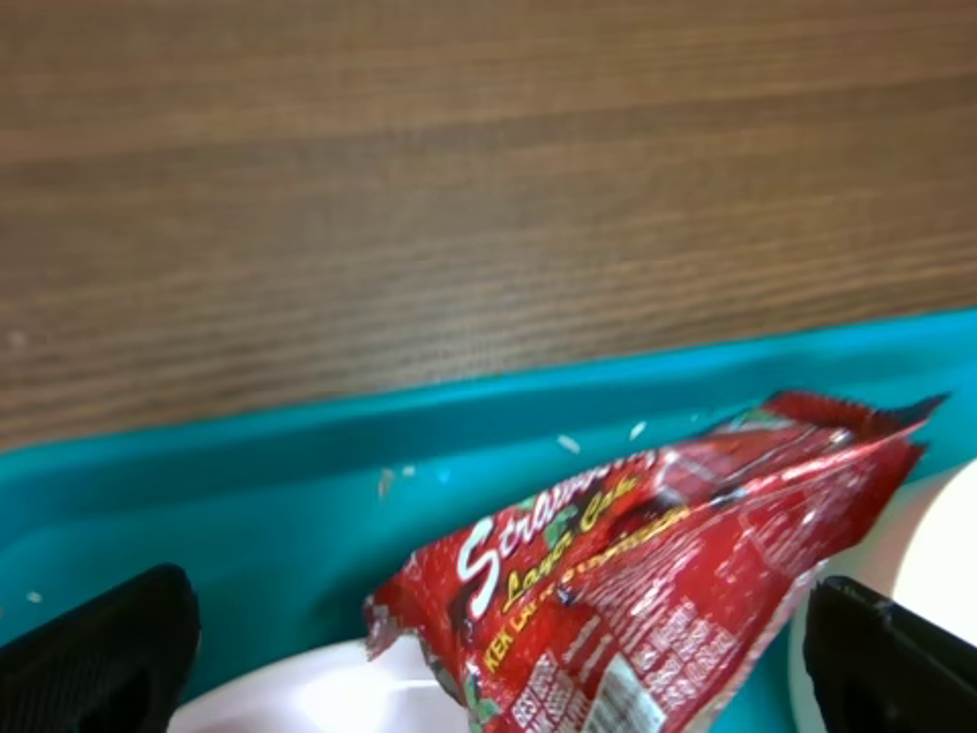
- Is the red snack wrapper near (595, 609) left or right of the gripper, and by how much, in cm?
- 1.8 cm to the right, approximately.
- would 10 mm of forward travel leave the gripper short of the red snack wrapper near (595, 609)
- yes
